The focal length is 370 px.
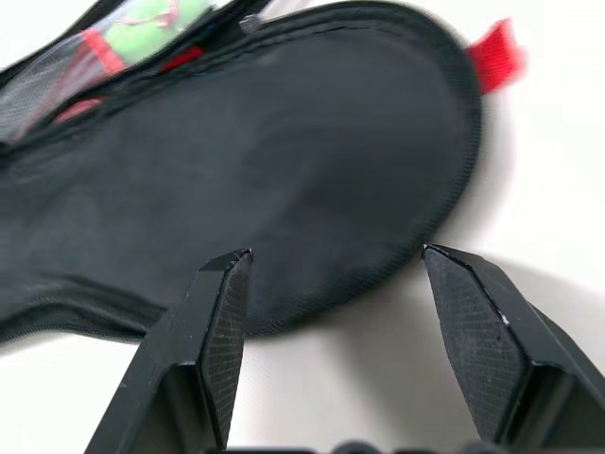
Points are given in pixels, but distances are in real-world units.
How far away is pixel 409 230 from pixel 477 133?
0.046 meters

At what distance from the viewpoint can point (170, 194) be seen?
16.0 centimetres

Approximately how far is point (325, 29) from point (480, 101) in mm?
83

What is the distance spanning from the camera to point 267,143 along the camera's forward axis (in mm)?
153

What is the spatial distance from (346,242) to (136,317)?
80 millimetres

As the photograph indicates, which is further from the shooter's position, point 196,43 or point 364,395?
point 196,43

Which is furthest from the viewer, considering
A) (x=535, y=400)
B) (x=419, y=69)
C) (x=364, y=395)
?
(x=419, y=69)

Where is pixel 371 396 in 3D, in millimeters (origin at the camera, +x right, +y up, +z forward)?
(21, -48, 105)

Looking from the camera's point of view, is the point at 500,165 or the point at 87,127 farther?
the point at 87,127

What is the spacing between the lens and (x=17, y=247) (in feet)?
0.575

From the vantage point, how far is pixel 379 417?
102mm

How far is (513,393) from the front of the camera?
61mm

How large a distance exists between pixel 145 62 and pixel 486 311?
0.204 metres

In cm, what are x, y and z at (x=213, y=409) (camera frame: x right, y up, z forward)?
(-1.5, -3.2, 6.4)

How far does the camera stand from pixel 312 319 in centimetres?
11.5

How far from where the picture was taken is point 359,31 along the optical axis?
0.560 feet

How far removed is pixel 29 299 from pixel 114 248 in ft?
0.139

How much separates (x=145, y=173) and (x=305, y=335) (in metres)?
0.108

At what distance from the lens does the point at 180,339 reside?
0.064 m

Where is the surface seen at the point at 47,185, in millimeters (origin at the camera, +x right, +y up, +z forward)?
(-128, 21, 190)

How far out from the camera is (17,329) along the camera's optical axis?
155 millimetres

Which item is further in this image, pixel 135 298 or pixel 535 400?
pixel 135 298

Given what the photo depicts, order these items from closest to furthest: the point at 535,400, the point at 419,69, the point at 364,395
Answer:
the point at 535,400, the point at 364,395, the point at 419,69
